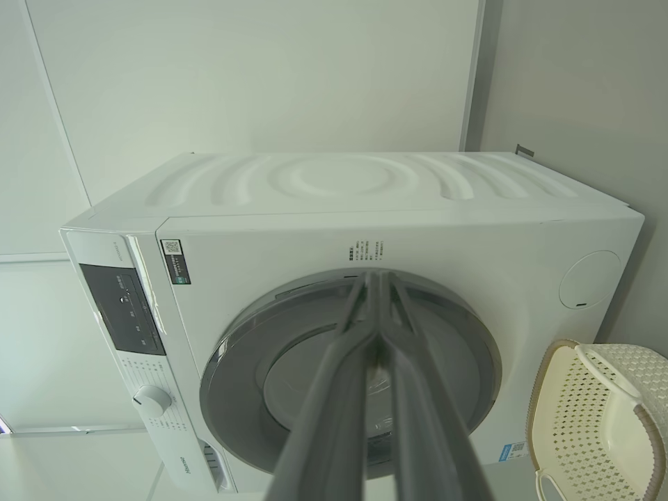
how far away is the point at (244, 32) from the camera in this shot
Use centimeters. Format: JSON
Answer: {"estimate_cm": 78.9}
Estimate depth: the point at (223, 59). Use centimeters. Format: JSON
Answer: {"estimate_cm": 80.9}
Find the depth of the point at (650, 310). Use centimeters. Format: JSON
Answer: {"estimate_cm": 39.1}
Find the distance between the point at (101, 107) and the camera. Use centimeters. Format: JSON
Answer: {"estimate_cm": 83.5}
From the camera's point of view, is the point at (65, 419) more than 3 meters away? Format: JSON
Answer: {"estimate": false}
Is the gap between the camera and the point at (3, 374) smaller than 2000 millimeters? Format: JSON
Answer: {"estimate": true}
